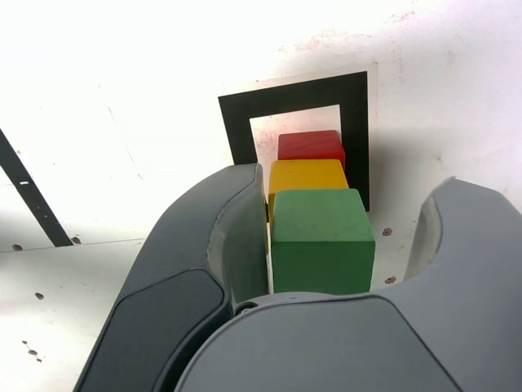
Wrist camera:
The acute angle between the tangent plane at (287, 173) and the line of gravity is 1°.
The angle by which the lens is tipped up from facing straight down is 31°.
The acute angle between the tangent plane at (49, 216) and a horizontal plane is 0°.
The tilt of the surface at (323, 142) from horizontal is 88°.
